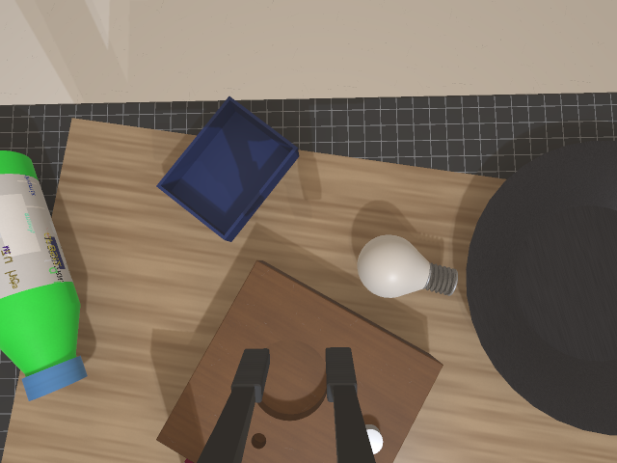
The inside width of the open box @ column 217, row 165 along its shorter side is 5.0 cm.
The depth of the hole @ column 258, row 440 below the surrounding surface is 0.8 cm.
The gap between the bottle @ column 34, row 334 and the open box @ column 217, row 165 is 6.8 cm.
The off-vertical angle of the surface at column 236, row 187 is 90 deg.
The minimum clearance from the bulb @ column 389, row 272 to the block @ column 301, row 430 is 1.6 cm.
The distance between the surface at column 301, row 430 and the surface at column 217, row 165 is 16.9 cm.
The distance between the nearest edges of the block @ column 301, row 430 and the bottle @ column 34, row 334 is 5.5 cm.
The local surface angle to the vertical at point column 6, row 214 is 50 deg.
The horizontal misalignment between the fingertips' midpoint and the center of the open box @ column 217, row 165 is 10.8 cm.
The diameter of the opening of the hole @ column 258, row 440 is 0.8 cm.
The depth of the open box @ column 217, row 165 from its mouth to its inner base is 1.8 cm.
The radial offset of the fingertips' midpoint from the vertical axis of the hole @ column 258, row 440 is 6.5 cm.
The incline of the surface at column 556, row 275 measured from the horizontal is 0 deg.
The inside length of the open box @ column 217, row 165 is 6.8 cm.
